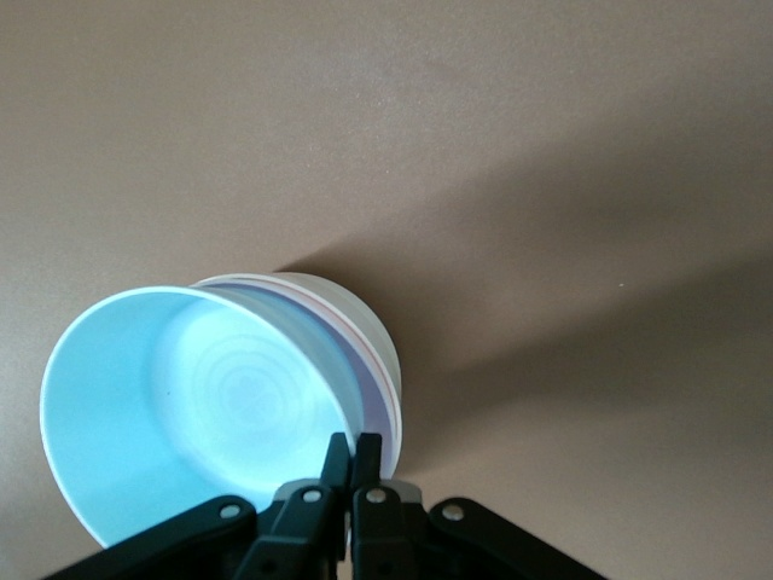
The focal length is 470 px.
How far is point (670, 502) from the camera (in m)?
0.203
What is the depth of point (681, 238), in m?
0.174
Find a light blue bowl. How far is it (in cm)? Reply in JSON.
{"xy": [186, 395], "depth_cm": 19.6}
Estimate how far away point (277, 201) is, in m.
0.213
